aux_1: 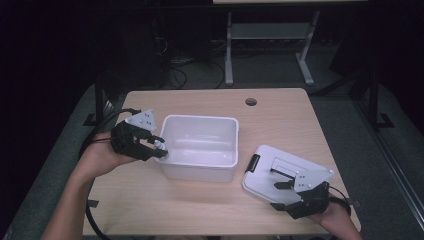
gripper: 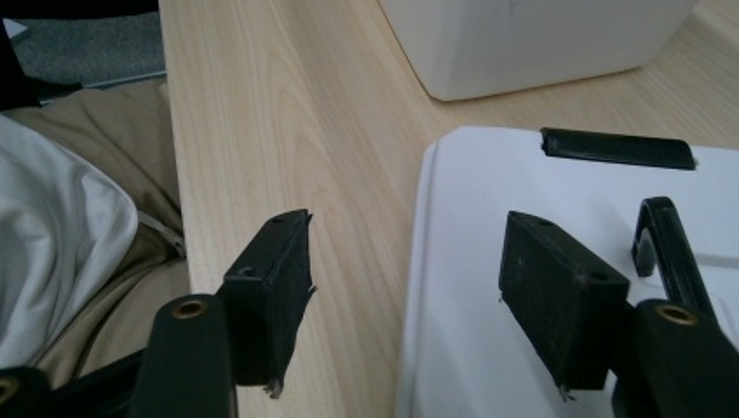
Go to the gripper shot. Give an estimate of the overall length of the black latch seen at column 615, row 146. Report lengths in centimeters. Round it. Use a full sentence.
At full length, the black latch seen at column 615, row 146 measures close to 7 centimeters.
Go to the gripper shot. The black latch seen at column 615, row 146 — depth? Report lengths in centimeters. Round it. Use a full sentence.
The camera sees the black latch seen at column 615, row 146 at a depth of 18 centimeters.
